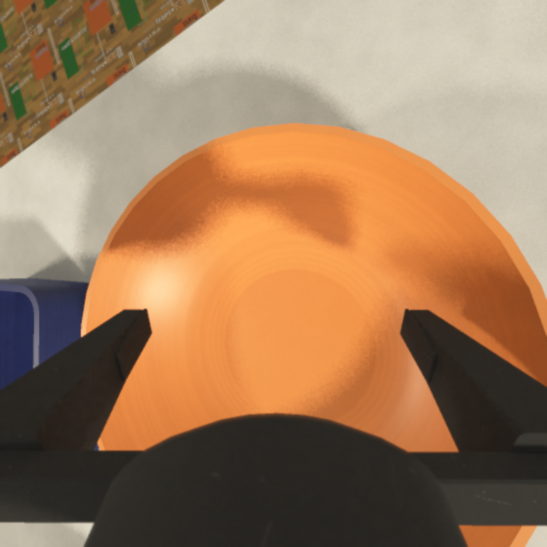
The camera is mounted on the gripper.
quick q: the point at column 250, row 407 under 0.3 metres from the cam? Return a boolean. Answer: true
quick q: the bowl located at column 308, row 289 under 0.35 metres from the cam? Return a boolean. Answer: true
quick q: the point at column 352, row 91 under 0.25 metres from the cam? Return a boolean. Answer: true
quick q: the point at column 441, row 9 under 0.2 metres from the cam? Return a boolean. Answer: true
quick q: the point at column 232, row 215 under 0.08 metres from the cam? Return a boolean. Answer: false
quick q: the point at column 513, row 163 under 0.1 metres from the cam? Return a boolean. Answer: false
